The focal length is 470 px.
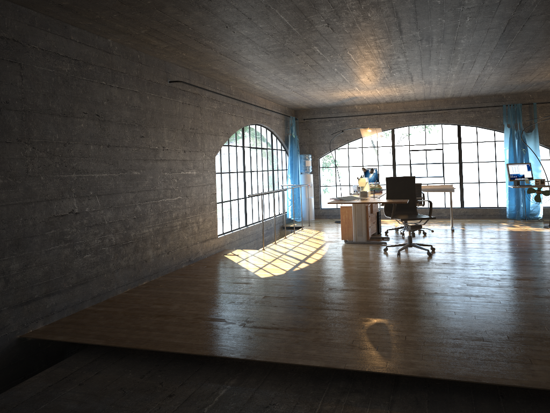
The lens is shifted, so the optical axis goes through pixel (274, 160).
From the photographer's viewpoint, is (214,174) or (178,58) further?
(214,174)

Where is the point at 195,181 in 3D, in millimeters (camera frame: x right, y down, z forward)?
(-1056, 279, 6277)

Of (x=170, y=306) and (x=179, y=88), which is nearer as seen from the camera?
(x=170, y=306)

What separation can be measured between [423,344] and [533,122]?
7871mm

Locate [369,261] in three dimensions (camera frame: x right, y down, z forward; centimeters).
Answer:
(117, 124, 586)

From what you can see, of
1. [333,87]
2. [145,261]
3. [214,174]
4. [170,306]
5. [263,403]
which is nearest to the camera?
[263,403]

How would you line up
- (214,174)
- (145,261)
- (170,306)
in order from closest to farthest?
(170,306)
(145,261)
(214,174)

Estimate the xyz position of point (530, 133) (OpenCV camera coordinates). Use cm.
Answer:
(501, -54, 931)

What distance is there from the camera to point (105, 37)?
460 cm

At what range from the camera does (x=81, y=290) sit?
4195 mm

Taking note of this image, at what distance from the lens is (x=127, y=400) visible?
2.65m

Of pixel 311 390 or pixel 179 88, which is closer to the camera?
pixel 311 390

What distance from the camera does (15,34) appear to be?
3.62m

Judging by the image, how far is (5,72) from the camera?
11.5ft

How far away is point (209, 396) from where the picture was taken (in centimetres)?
266

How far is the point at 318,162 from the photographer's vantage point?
427 inches

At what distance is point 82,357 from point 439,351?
94.5 inches

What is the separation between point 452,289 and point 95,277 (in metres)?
3.31

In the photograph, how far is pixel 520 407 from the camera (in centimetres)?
243

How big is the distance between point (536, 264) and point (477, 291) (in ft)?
4.89

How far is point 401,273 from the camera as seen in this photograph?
515cm

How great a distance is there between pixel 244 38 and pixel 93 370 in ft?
10.7

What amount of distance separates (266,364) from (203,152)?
3.87m
